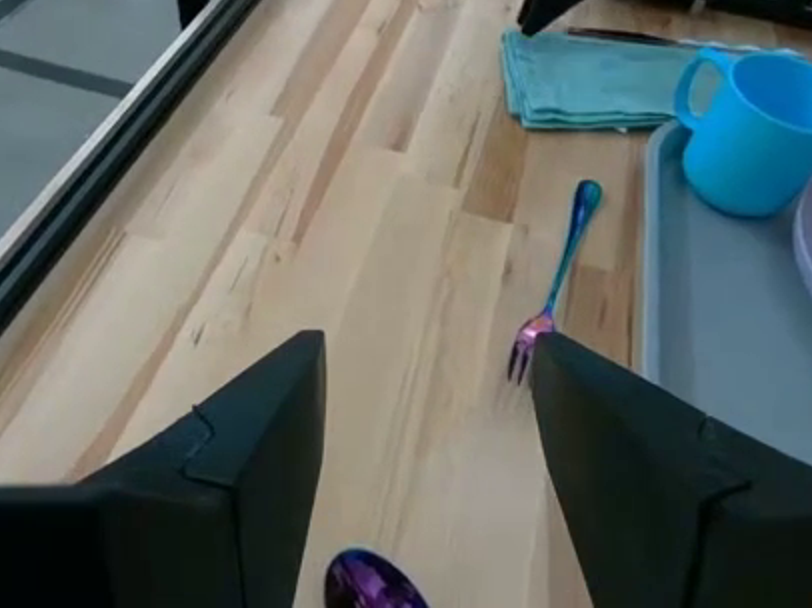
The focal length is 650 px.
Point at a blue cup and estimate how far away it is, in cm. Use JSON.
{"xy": [787, 97], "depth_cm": 46.2}
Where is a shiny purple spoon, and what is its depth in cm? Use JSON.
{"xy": [361, 571], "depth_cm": 28.3}
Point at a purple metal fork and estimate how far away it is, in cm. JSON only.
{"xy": [587, 199], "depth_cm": 47.9}
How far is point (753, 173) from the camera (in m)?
0.441
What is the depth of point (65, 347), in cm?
37.3
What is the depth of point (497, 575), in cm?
31.4
